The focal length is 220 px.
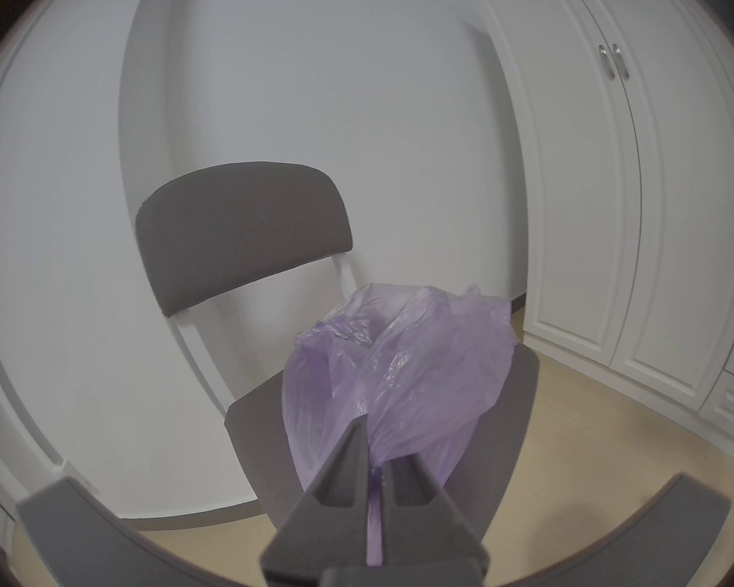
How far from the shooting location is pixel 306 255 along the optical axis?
1.340 feet

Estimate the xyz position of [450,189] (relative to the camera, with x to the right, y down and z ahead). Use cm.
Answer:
(31.6, -39.6, 77.6)

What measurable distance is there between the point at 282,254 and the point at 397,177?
0.504 meters

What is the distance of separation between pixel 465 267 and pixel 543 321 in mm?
399

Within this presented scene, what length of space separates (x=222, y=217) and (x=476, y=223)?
904 mm

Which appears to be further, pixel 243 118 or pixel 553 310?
pixel 553 310

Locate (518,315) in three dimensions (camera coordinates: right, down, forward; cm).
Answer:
(86.2, 11.9, 111.4)

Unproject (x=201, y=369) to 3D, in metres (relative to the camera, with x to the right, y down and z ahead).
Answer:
(-0.270, 0.120, 0.301)

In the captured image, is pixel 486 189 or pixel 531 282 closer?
pixel 531 282

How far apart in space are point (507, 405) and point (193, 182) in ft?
1.735

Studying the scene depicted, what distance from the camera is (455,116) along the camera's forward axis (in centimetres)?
71.1

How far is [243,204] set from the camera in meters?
0.320

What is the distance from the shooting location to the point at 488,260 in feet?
3.106

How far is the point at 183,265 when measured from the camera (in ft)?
0.856

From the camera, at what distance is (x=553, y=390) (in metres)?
0.619

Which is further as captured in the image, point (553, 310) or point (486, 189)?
point (486, 189)

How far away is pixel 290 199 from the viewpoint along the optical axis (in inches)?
14.93

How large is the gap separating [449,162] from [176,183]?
2.761ft

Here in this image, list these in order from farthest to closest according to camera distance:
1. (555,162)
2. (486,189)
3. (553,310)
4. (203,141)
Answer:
(486,189), (553,310), (555,162), (203,141)

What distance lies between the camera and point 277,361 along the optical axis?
65.0 centimetres

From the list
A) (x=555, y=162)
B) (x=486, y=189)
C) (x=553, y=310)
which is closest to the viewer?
(x=555, y=162)

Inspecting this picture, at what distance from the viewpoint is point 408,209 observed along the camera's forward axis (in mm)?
726

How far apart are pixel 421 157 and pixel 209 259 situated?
0.723 meters
